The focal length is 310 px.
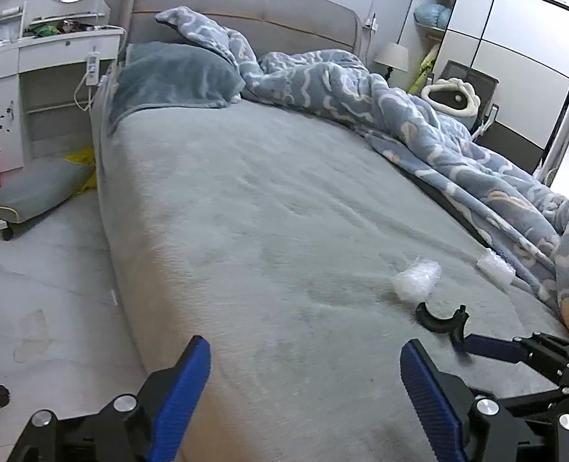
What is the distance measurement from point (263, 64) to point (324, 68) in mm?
741

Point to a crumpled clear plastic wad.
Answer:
(416,277)

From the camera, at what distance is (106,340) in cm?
64.2

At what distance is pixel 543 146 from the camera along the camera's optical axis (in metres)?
1.492

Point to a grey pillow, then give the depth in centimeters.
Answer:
(174, 76), 82.1 centimeters

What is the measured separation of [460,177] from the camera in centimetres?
57.8

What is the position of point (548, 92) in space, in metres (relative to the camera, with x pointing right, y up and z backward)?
(1.713, 0.990, -1.366)

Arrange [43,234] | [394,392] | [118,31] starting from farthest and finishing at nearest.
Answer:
[118,31], [43,234], [394,392]

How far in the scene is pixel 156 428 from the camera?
64 millimetres

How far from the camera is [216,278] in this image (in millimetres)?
303

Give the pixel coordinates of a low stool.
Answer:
(34, 195)

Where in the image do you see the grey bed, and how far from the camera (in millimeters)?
(256, 239), 355 millimeters

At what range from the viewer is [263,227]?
0.374m

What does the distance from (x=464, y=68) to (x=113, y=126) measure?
2.279 meters

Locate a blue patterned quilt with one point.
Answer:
(434,127)

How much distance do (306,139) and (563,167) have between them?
2179 millimetres

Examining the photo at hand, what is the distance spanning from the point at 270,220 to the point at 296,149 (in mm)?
300

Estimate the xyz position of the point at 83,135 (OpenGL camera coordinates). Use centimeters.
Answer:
(-107.3, 53.0, -136.8)

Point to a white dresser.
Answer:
(47,76)

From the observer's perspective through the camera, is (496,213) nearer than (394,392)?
No

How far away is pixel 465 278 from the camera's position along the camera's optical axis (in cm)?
37.5

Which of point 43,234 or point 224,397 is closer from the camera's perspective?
point 224,397

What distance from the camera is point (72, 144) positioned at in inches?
53.31
